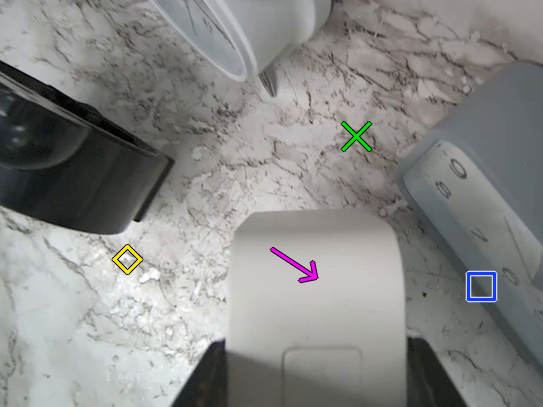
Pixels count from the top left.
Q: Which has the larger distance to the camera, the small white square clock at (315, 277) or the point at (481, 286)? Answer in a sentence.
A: Measured from the camera, the farther of the small white square clock at (315, 277) and the point at (481, 286) is the point at (481, 286).
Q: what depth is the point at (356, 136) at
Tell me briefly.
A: The depth at the point at (356, 136) is 23.9 centimetres.
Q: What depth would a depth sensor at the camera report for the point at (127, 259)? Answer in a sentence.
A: Looking through the camera, the point at (127, 259) is about 25.8 centimetres away.
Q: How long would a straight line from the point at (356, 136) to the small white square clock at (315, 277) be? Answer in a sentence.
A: Measured point to point, the point at (356, 136) and the small white square clock at (315, 277) are 16.9 centimetres apart.
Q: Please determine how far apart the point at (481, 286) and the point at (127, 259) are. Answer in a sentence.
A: The point at (481, 286) and the point at (127, 259) sit about 20.9 centimetres from each other.
